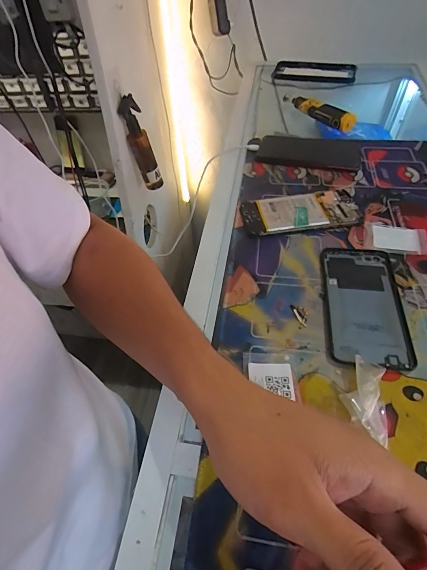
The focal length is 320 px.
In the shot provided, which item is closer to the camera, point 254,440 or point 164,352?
point 254,440

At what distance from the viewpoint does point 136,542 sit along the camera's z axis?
0.22m

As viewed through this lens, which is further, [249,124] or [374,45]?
[249,124]

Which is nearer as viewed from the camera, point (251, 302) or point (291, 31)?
point (251, 302)

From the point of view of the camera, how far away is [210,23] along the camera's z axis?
73.7 centimetres

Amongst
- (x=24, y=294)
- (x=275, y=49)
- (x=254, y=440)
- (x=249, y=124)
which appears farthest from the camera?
(x=249, y=124)

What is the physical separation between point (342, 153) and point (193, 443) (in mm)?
495

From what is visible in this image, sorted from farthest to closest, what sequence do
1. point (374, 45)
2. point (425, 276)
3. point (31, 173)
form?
point (374, 45), point (425, 276), point (31, 173)

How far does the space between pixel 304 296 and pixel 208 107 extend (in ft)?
2.37

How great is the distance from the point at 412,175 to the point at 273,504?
505 millimetres

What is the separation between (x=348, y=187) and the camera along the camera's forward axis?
481 millimetres

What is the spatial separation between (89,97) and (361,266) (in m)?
0.74

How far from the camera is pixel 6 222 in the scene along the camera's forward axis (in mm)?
227

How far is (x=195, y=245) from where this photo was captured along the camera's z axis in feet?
3.94

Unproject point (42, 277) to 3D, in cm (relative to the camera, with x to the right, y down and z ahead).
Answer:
(-14.9, -0.5, 27.4)

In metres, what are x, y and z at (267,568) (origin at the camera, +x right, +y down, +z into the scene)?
(0.037, 0.194, 0.208)

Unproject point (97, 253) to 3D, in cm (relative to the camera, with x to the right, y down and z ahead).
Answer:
(-10.8, -2.7, 29.8)

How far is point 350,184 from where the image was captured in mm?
486

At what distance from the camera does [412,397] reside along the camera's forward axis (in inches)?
11.12

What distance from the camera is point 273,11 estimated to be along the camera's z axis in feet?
2.28

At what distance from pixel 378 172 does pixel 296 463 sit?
1.562 ft

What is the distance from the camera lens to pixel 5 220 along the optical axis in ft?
0.74

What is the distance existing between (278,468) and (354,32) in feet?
2.60
